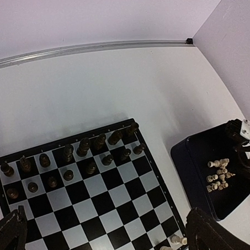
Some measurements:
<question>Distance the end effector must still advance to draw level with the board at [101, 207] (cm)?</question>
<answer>13.9 cm</answer>
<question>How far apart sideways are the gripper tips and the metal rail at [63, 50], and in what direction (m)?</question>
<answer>left 0.111 m</answer>
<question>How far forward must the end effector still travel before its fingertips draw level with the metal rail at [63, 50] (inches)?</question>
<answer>16.5 in</answer>
